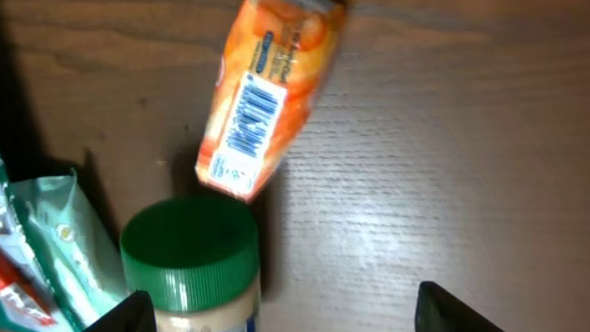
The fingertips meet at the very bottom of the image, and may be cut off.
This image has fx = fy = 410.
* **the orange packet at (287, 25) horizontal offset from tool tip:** right 0.3 cm
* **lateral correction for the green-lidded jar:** left
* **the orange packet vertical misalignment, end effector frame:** up 6.1 cm
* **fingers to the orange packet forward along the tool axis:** 6.5 cm
